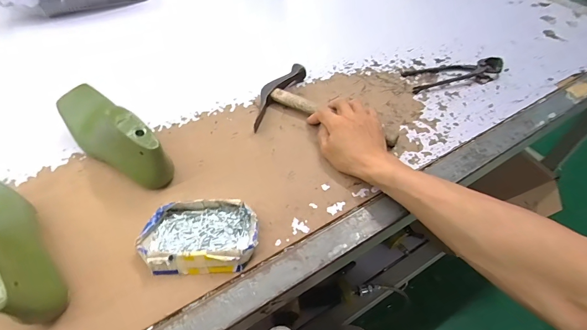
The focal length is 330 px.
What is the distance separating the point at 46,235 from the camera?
0.397 m

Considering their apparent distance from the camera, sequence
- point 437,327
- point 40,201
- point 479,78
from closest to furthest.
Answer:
point 40,201 < point 479,78 < point 437,327

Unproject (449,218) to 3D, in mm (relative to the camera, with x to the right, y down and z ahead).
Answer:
(153, 53, 323)

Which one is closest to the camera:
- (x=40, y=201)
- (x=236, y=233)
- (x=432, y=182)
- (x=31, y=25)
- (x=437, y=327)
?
(x=432, y=182)

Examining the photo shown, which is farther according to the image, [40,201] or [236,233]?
[40,201]

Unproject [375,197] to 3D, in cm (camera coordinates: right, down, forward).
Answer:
(10.4, 4.1, 42.0)

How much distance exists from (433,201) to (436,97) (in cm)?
27.5

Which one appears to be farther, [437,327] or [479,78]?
[437,327]

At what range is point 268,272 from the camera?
36.2cm

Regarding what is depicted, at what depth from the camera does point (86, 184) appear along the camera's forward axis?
17.72 inches

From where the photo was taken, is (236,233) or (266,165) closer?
(236,233)

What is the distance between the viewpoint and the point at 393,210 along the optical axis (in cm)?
40.2

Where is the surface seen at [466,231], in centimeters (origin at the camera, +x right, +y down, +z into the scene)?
(16.3, 6.2, 31.0)

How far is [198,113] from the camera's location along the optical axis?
1.776ft

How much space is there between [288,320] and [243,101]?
44.8cm

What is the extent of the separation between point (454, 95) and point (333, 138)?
0.257 m

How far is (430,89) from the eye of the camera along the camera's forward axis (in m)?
0.561

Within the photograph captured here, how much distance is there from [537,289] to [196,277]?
320mm

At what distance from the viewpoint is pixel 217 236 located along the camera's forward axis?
0.387 meters

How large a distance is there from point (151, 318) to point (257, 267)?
0.387 ft

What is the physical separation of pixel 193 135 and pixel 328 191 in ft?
0.759

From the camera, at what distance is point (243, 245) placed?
0.381 meters

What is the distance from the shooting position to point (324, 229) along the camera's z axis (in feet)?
1.294
